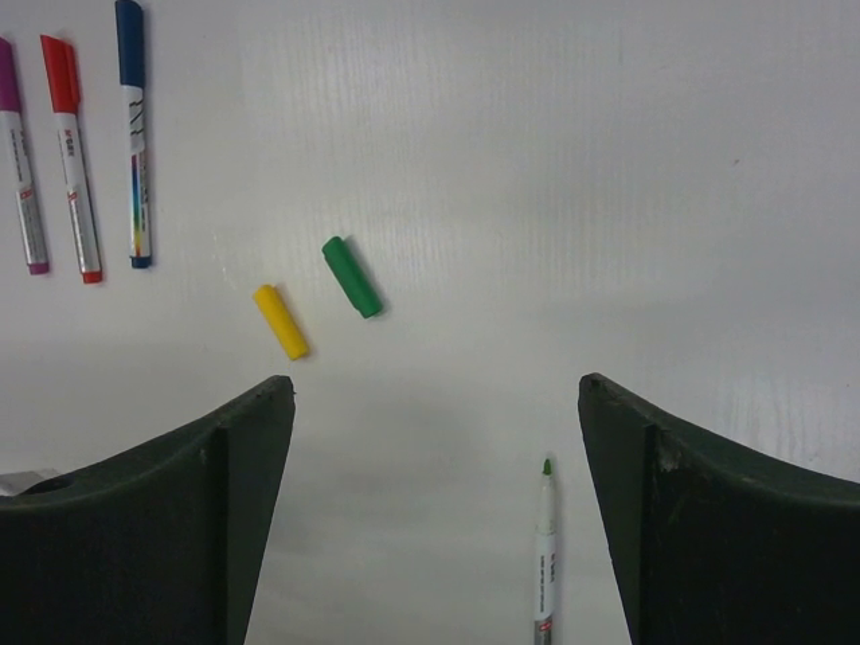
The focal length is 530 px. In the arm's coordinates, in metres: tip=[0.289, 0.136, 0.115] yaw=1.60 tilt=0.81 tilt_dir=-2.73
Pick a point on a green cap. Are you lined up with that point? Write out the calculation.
Green cap: at (341, 261)
Spot straight below the gripper: (516, 333)
Error right in the image ≈ -0.085 m
Error up in the image ≈ 0.032 m
Image right, in the arm's axes = (cos(yaw), sin(yaw)) = (cos(1.60), sin(1.60)) = (-0.029, 1.000)
Image up, in the arm's axes = (-sin(yaw), cos(yaw)) = (-1.000, -0.029)
Move = error right × image right + error up × image up = -0.085 × (-0.029, 1.000) + 0.032 × (-1.000, -0.029) = (-0.030, -0.086) m
Target = tip + move = (0.289, 0.136) + (-0.030, -0.086) = (0.259, 0.050) m
Distance to move = √((-0.030)² + (-0.086)²) = 0.091 m
Lined up (within 0.02 m)? 0.091 ≥ 0.02, so no
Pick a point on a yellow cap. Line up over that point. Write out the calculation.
Yellow cap: at (266, 296)
Spot straight below the gripper: (516, 333)
Error right in the image ≈ -0.132 m
Error up in the image ≈ 0.014 m
Image right, in the arm's axes = (cos(yaw), sin(yaw)) = (cos(1.60), sin(1.60)) = (-0.029, 1.000)
Image up, in the arm's axes = (-sin(yaw), cos(yaw)) = (-1.000, -0.029)
Move = error right × image right + error up × image up = -0.132 × (-0.029, 1.000) + 0.014 × (-1.000, -0.029) = (-0.010, -0.132) m
Target = tip + move = (0.289, 0.136) + (-0.010, -0.132) = (0.279, 0.004) m
Distance to move = √((-0.010)² + (-0.132)²) = 0.132 m
Lined up already (within 0.02 m)? 0.132 ≥ 0.02, so no
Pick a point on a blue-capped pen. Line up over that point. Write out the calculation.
Blue-capped pen: at (132, 27)
Spot straight below the gripper: (516, 333)
Error right in the image ≈ -0.206 m
Error up in the image ≈ 0.155 m
Image right, in the arm's axes = (cos(yaw), sin(yaw)) = (cos(1.60), sin(1.60)) = (-0.029, 1.000)
Image up, in the arm's axes = (-sin(yaw), cos(yaw)) = (-1.000, -0.029)
Move = error right × image right + error up × image up = -0.206 × (-0.029, 1.000) + 0.155 × (-1.000, -0.029) = (-0.149, -0.210) m
Target = tip + move = (0.289, 0.136) + (-0.149, -0.210) = (0.140, -0.074) m
Distance to move = √((-0.149)² + (-0.210)²) = 0.257 m
Lined up already (within 0.02 m)? 0.257 ≥ 0.02, so no
